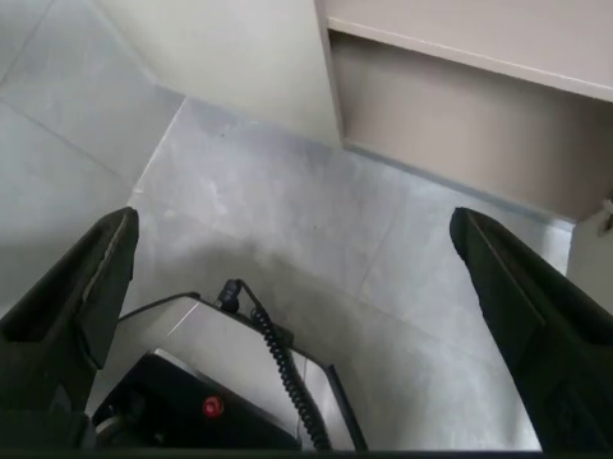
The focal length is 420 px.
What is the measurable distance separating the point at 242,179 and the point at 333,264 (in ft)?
0.888

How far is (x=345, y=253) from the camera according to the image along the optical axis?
2.723ft

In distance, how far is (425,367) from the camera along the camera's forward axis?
29.73 inches

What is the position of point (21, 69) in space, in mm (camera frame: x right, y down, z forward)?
(-416, -235, 573)

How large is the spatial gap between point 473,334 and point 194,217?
59.7cm

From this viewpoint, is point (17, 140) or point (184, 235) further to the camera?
point (184, 235)

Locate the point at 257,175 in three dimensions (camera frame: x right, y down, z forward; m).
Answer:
(-0.106, -0.116, 0.893)

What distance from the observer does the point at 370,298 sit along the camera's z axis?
2.636 ft

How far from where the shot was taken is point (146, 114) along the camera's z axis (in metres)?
0.834

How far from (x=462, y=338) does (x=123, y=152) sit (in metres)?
0.733

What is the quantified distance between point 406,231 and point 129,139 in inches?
22.81

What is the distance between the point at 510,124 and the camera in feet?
2.273

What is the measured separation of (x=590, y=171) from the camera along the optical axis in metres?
0.653

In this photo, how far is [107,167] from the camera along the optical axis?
80.7 centimetres

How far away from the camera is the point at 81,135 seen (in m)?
0.717

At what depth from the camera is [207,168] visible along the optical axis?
3.020ft

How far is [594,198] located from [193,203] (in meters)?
0.723

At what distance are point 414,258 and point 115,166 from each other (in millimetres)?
614

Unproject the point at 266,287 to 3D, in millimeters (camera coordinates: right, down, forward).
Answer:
(-83, 119, 853)

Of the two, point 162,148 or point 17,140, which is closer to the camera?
point 17,140
